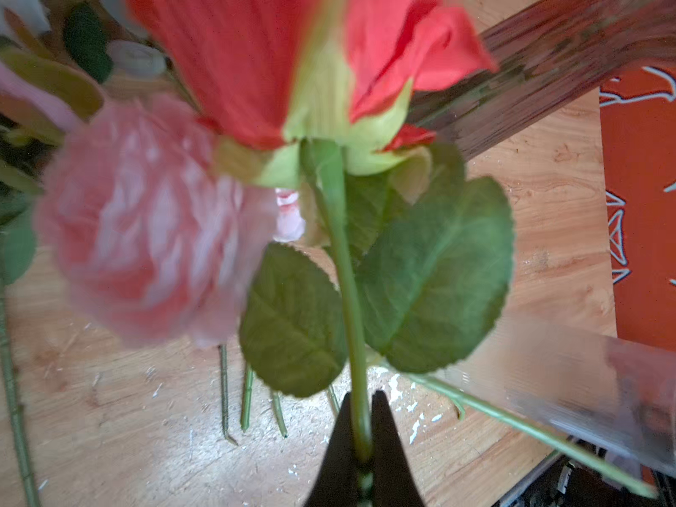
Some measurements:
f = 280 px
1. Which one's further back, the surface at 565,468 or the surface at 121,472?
the surface at 565,468
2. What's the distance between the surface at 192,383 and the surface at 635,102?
around 846 mm
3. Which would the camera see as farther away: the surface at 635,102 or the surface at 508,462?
the surface at 635,102
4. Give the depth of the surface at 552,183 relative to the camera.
around 426 mm
